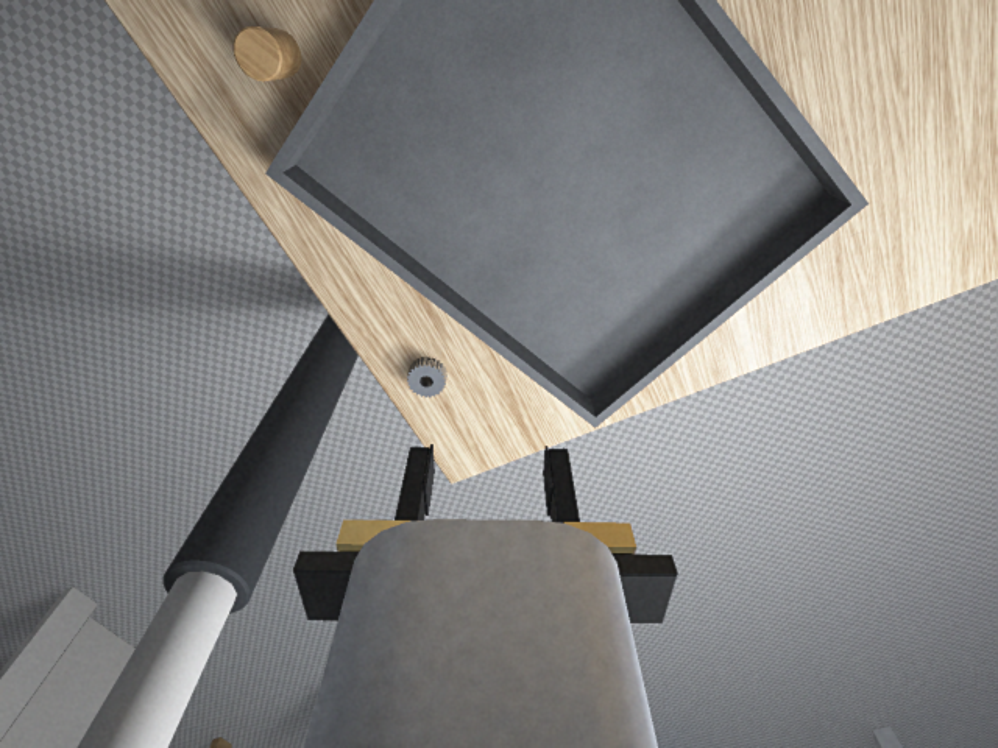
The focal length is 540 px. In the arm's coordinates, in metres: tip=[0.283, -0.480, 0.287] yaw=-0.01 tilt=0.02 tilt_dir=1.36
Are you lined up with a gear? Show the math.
Gear: at (431, 371)
Where the gripper would land: (492, 222)
Error right in the picture ≈ -0.049 m
Error up in the picture ≈ -0.118 m
Picture right, in the arm's axes = (cos(yaw), sin(yaw)) = (cos(-0.01), sin(-0.01)) = (1.000, -0.010)
Picture up, in the arm's axes = (-sin(yaw), cos(yaw)) = (0.010, 1.000)
Move = error right * picture right + error up * picture up = -0.049 * (1.000, -0.010) + (-0.118) * (0.010, 1.000) = (-0.050, -0.118) m
Target = tip + move = (0.283, -0.480) + (-0.050, -0.118) = (0.233, -0.598) m
Length of the move = sqrt((-0.050)^2 + (-0.118)^2) = 0.128 m
Lined up (within 0.02 m)? 0.128 >= 0.02, so no
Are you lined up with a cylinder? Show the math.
Cylinder: at (267, 53)
Where the gripper would land: (492, 222)
Error right in the picture ≈ -0.127 m
Error up in the picture ≈ 0.102 m
Picture right, in the arm's axes = (cos(yaw), sin(yaw)) = (cos(-0.01), sin(-0.01)) = (1.000, -0.010)
Picture up, in the arm's axes = (-sin(yaw), cos(yaw)) = (0.010, 1.000)
Move = error right * picture right + error up * picture up = -0.127 * (1.000, -0.010) + 0.102 * (0.010, 1.000) = (-0.126, 0.103) m
Target = tip + move = (0.283, -0.480) + (-0.126, 0.103) = (0.157, -0.377) m
Length of the move = sqrt((-0.126)^2 + 0.103^2) = 0.163 m
Lined up (within 0.02 m)? 0.163 >= 0.02, so no
